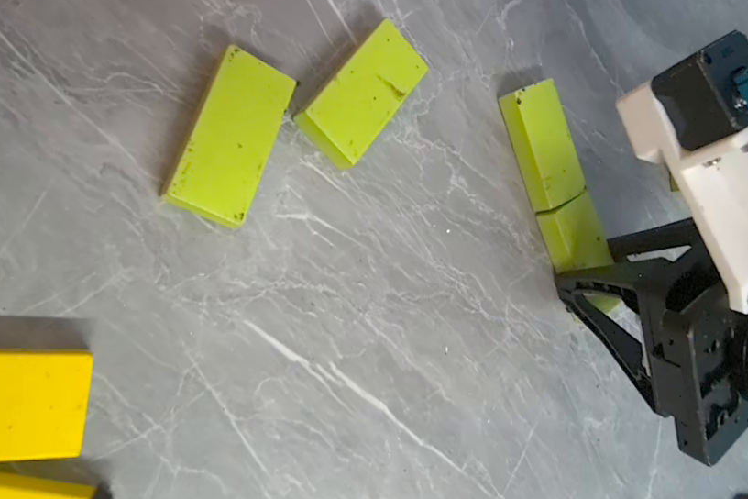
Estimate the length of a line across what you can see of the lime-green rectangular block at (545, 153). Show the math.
Actual size ≈ 6.0 cm
Endpoints: (525, 87), (562, 205)
Size in pixels = √((562 − 525)² + (205 − 87)²) = 124 px
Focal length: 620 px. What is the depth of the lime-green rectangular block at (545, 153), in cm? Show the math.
Depth = focal length × actual size ÷ size in pixels = 620 × 6.0 ÷ 124 = 30.0 cm
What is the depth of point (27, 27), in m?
0.21
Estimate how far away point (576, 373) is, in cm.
33.0
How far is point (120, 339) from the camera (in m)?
0.22
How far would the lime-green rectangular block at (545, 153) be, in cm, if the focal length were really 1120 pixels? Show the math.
Depth = focal length × actual size ÷ size in pixels = 1120 × 6.0 ÷ 124 = 54.2 cm
